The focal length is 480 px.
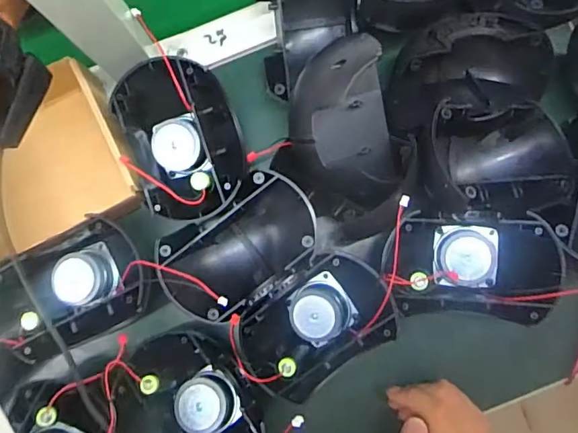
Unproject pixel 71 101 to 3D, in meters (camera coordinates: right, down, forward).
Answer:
(-0.212, -0.112, 0.471)

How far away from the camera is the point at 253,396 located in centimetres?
41.0

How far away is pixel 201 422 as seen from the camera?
39.5cm

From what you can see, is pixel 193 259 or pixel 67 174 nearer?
pixel 193 259

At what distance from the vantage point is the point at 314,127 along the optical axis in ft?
1.167

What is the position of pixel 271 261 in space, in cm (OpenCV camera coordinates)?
(-1.7, 4.2, 44.8)

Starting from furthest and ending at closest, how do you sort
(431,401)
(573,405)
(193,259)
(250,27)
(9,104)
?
1. (573,405)
2. (250,27)
3. (193,259)
4. (431,401)
5. (9,104)

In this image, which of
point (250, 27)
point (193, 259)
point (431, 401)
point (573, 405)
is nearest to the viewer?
point (431, 401)

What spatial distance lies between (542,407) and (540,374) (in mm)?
879

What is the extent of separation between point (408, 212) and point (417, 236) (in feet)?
0.072

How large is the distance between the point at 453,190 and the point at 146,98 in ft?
0.953

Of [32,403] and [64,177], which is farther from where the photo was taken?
[64,177]

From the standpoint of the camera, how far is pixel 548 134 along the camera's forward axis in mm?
412

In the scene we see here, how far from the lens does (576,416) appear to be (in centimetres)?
119.1

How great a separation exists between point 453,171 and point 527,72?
106 millimetres

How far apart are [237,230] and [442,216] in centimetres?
18.3

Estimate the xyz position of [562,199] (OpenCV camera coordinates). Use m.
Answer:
(0.224, -0.014, 0.396)

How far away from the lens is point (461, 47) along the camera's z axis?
0.450m

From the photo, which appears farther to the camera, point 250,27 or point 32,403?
point 250,27

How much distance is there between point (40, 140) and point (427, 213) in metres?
0.363

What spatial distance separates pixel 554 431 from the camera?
1.163 m

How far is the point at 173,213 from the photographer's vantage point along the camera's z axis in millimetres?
411

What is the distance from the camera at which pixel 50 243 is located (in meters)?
0.408
